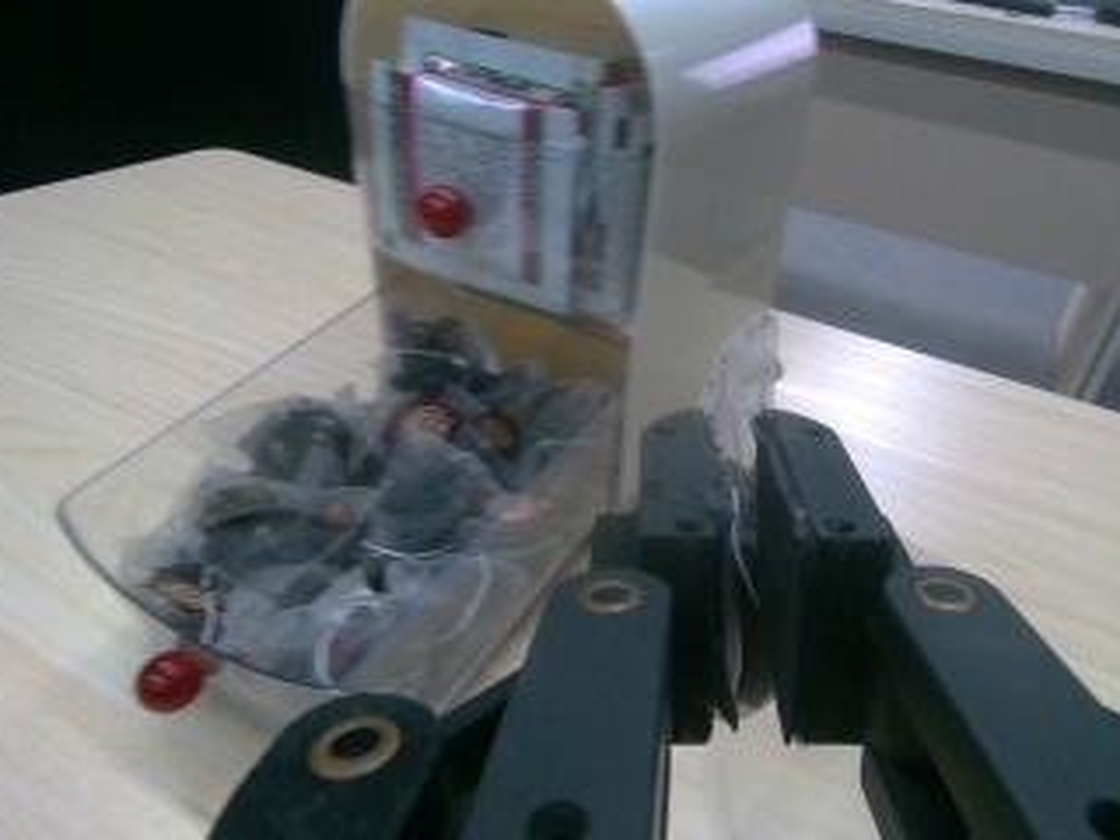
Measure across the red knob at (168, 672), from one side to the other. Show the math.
True span ≈ 1.6 cm
Edges: (154, 658), (194, 698)
Apparent span = √((194 − 154)² + (698 − 658)²) = 57 px
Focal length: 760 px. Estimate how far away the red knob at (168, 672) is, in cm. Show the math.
Distance from the camera = focal length × true span / apparent span = 760 × 1.6 / 57 = 21.3 cm
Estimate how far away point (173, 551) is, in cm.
24.4
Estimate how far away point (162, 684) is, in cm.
21.3
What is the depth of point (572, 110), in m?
0.226
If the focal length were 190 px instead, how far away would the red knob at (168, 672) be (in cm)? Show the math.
Distance from the camera = focal length × true span / apparent span = 190 × 1.6 / 57 = 5.3 cm
